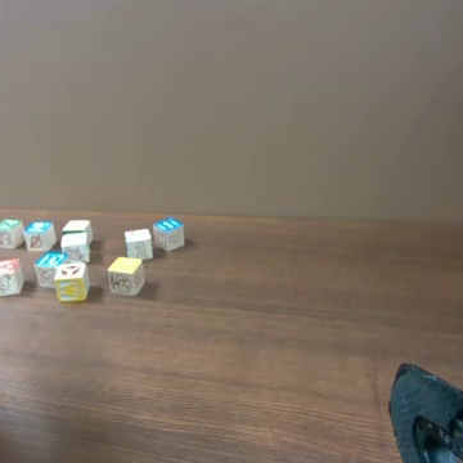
> What's the depth to the cat cube located at <126, 278>, in centimetres? A rough figure will do. Spell it out.
Forty-five centimetres
> What's the depth to the blue-edged cube located at <170, 238>, in centimetres? A rough figure will do. Spell it out.
Fifty-four centimetres
> What distance separates the cat cube located at <126, 278> from the blue-edged cube located at <170, 238>, in centimetres? A rough figure will do. Spell it out.
Eleven centimetres
> Give me the width of the cat cube located at <126, 278>, please. (Unit: centimetres) A rough figure will do. Spell it out.
Four centimetres
